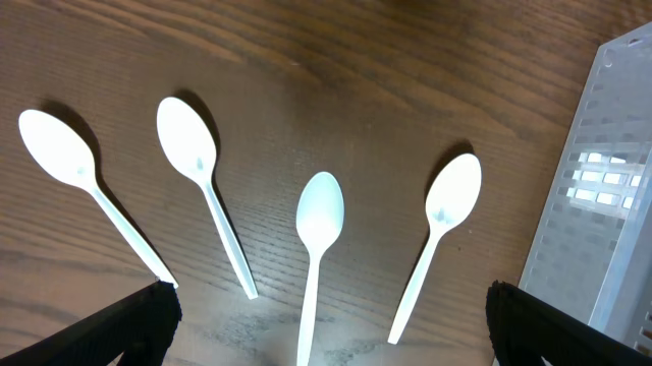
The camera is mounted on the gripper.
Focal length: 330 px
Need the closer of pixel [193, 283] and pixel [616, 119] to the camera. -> pixel [616, 119]
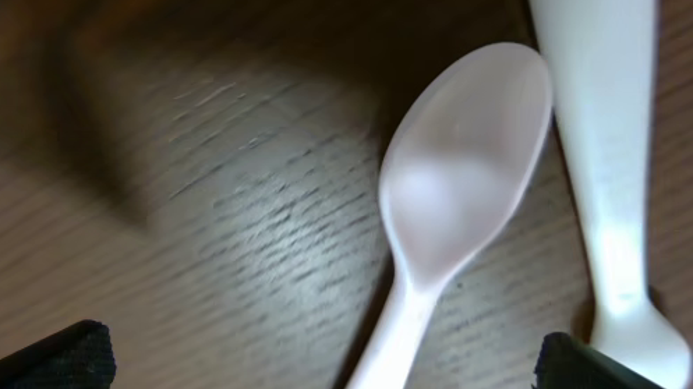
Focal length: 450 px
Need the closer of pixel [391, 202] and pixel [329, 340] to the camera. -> pixel [391, 202]
